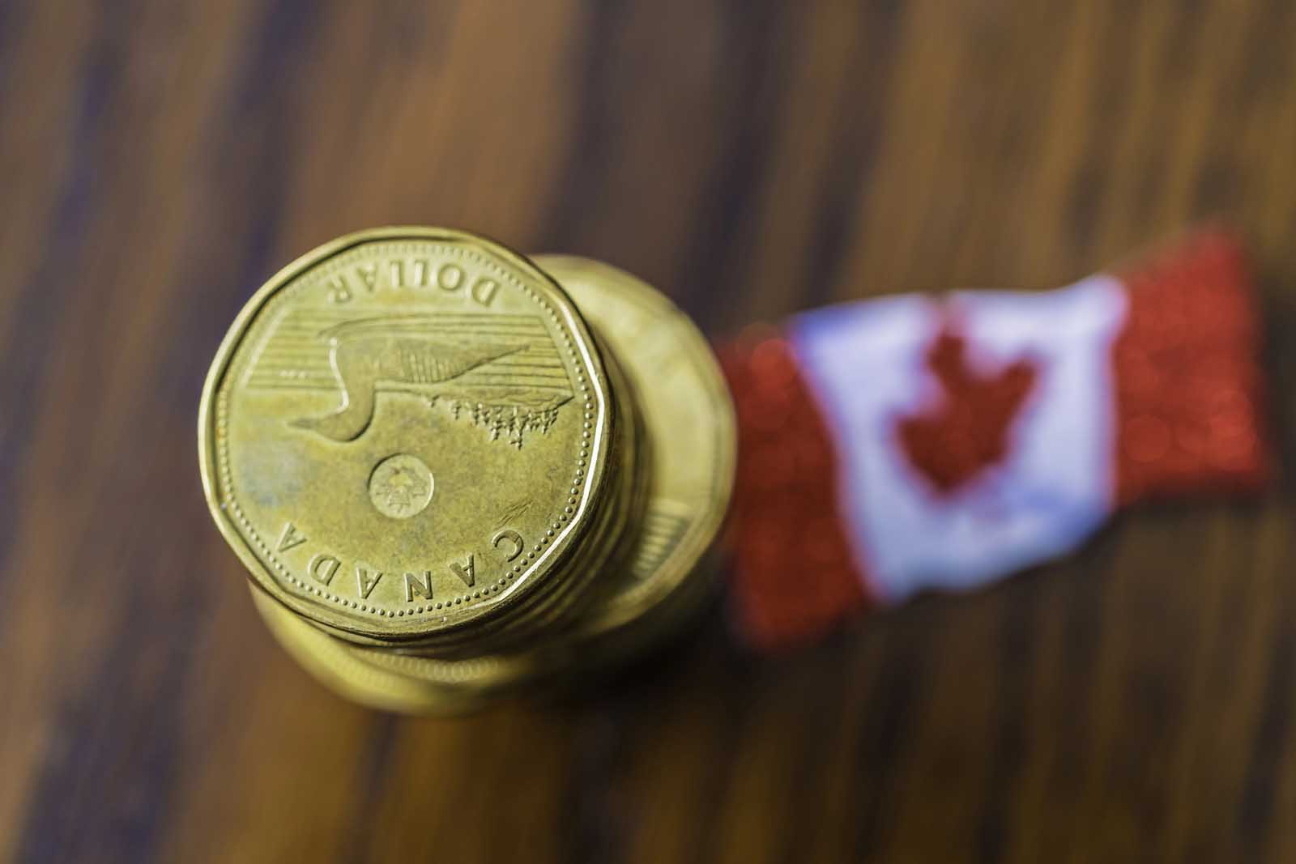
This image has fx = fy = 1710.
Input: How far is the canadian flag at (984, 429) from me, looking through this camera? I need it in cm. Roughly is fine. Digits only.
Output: 14
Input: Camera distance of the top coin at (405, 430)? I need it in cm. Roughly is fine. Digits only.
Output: 10
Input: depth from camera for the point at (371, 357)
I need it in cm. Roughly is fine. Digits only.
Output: 10
